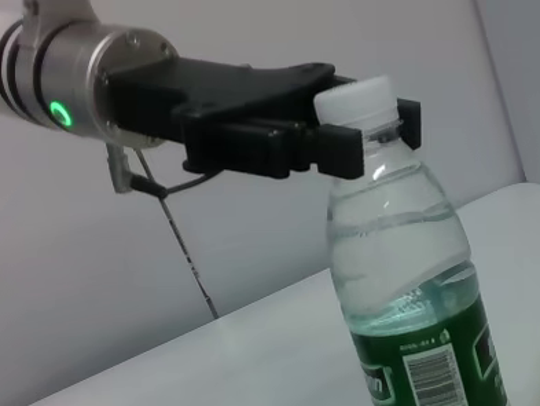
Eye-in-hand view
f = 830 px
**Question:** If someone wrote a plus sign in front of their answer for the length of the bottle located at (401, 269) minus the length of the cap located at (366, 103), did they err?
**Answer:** No

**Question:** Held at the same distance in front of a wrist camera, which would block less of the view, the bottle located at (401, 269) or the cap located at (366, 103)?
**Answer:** The cap

